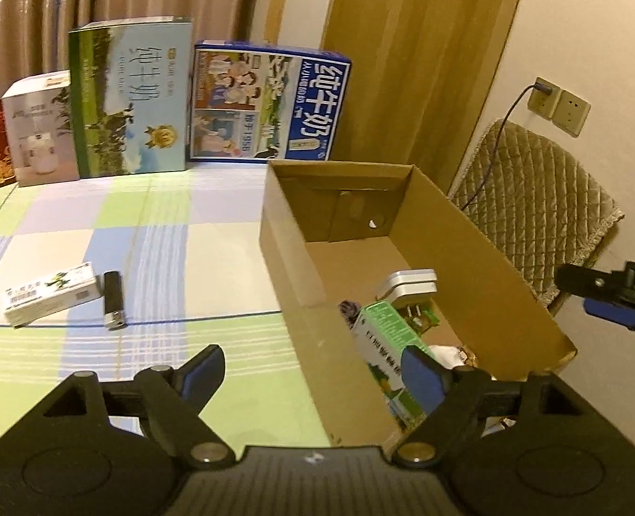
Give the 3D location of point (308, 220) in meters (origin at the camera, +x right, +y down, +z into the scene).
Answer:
(-0.012, -0.051, 0.482)

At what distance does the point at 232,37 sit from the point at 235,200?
41.16 inches

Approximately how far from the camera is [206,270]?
0.433m

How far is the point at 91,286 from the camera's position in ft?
1.135

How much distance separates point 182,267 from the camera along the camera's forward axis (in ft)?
1.411

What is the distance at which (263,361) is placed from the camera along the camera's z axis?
35.4 cm

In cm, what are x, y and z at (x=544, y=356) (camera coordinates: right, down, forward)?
(23.0, 9.8, 29.6)

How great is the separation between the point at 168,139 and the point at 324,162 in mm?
300

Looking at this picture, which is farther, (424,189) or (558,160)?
(558,160)

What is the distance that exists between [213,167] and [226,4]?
0.979 m

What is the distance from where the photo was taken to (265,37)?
931 mm

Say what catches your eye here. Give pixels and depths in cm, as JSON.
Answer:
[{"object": "checked tabletop", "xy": [144, 229], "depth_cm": 46.5}, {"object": "open brown cardboard box", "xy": [478, 258], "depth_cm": 38.4}]

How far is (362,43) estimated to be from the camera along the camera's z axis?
64.5cm

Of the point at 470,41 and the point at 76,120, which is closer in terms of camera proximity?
the point at 76,120

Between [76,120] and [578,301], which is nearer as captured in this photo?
[76,120]

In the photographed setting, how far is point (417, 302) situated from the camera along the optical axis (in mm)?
416

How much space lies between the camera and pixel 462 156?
0.950 meters

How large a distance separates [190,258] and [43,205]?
0.979 ft
